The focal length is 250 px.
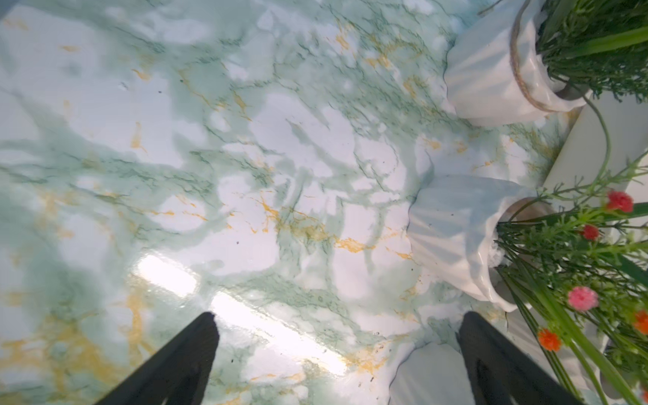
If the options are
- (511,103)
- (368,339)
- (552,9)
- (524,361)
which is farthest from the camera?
(368,339)

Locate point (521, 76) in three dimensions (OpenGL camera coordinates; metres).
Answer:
(0.141, 0.084, -0.168)

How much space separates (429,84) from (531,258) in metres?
0.157

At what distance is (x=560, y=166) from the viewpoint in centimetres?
26.9

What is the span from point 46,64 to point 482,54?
0.300 meters

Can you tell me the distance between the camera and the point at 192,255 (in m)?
0.192

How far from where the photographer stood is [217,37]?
177 mm

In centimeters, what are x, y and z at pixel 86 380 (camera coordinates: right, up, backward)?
(-15.9, -11.1, -18.5)

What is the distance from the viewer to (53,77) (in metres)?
0.157

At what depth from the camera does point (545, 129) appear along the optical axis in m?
0.275

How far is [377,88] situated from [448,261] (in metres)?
0.146

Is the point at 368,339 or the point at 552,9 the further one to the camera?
the point at 368,339

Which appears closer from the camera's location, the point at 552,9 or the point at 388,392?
the point at 552,9

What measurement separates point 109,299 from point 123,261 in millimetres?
25

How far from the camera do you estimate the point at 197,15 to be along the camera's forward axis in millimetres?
172

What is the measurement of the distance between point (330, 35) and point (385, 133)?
0.090 m

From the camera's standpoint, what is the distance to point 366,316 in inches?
9.42

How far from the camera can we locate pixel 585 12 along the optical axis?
123mm

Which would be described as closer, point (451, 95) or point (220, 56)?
point (220, 56)

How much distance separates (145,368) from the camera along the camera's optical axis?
7.0 centimetres

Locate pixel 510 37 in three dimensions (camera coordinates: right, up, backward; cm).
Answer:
(13.4, 11.1, -16.8)

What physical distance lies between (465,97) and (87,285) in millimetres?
318

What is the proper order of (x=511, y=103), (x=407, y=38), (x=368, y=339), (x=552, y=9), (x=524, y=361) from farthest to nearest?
(x=368, y=339)
(x=407, y=38)
(x=511, y=103)
(x=552, y=9)
(x=524, y=361)
